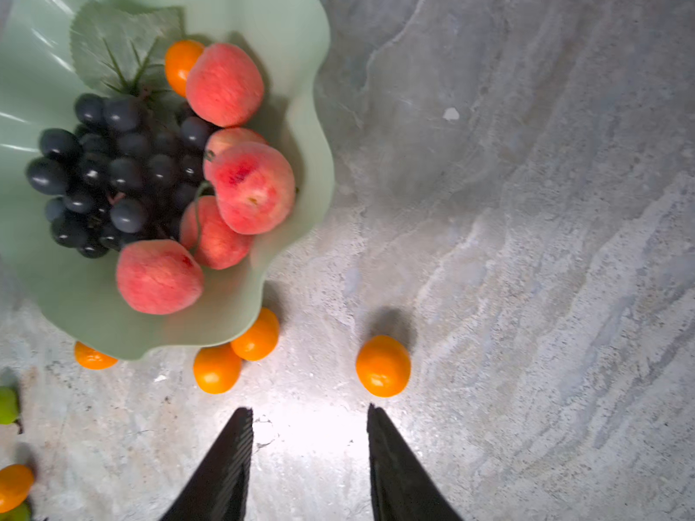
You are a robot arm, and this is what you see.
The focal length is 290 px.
Is the x-value of the orange at (x=383, y=362) larger than that of the pinkish-red peach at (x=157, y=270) in the image?
Answer: yes
Suppose someone rolled the pinkish-red peach directly at the orange at (x=383, y=362). Would it head toward the right or left of the photo?
Answer: right
If the photo were read like a map with north at the top, which of the orange at (x=383, y=362) or the pinkish-red peach would be further north?
Answer: the pinkish-red peach
A scan reads the image's pixels row by row starting from the top. Which does it reach first, the pinkish-red peach or the orange at (x=383, y=362)?
Answer: the pinkish-red peach
